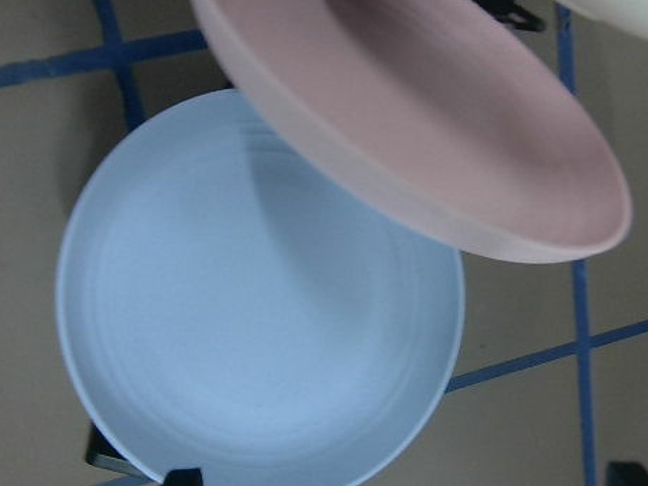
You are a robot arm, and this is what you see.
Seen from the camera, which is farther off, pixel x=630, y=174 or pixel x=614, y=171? Pixel x=630, y=174.
